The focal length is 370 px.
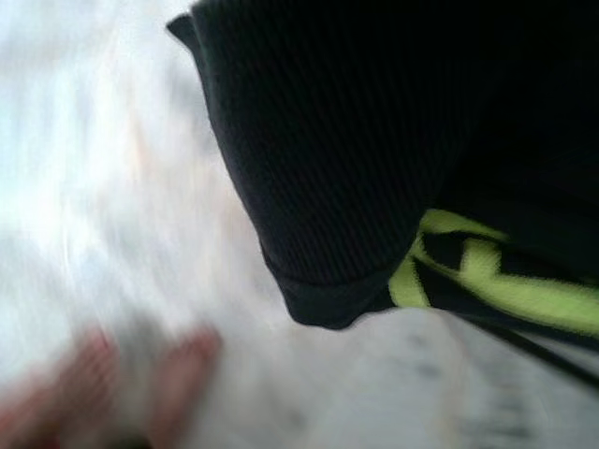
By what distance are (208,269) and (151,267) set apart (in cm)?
9.8

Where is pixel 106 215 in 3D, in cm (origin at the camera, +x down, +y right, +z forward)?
(-2.2, -33.0, 62.3)

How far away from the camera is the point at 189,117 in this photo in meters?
0.627

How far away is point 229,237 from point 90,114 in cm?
35.4

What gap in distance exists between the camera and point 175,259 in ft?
1.981

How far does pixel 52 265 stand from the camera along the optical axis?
0.640 m

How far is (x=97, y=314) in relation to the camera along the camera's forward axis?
61.3 cm

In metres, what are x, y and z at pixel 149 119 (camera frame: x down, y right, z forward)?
(-0.190, -0.262, 0.638)

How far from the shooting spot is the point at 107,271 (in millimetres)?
619

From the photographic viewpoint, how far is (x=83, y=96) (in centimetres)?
67.5

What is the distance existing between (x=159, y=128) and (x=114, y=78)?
0.478ft

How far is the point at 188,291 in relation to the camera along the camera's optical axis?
1.961 ft

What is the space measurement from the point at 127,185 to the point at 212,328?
0.921 feet

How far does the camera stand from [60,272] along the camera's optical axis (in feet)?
2.088

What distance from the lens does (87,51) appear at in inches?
26.77

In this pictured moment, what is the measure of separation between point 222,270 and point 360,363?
25.6 centimetres

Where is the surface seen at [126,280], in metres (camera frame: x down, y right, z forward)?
(0.086, -0.291, 0.614)

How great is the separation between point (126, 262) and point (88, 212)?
4.39 inches
